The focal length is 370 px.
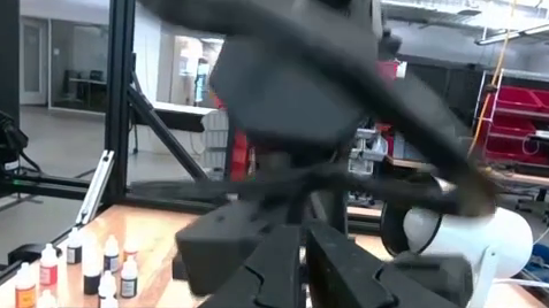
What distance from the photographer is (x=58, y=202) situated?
2951mm

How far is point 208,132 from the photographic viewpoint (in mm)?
2820

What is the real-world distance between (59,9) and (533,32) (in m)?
5.800

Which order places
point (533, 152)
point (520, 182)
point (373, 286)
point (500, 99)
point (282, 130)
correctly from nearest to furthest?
point (373, 286) < point (282, 130) < point (520, 182) < point (533, 152) < point (500, 99)

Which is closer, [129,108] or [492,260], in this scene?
[492,260]

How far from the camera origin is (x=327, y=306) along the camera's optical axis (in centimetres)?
8.3

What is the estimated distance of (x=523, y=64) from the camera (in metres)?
4.776

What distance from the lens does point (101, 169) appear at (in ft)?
2.243

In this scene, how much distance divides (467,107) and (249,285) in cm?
494.3

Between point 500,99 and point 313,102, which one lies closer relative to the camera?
point 313,102

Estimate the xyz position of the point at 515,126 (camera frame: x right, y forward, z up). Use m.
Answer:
(2.534, 3.967, 0.282)

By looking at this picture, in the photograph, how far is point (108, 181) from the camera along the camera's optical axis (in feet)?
2.313

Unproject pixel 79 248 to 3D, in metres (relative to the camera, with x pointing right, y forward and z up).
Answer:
(-0.264, 0.492, -0.129)

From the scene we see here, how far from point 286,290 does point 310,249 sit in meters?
0.034

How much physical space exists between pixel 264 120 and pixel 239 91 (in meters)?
0.014

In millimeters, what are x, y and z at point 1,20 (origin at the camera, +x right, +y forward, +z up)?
(-1910, 2582, 937)

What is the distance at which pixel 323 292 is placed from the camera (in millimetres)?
85

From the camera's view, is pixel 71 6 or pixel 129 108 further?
pixel 71 6

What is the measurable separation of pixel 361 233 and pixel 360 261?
0.690m

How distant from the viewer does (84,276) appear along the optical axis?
0.421 meters

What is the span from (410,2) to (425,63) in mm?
753

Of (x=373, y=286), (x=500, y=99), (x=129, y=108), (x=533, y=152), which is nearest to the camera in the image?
(x=373, y=286)

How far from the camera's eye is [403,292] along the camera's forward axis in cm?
6.3
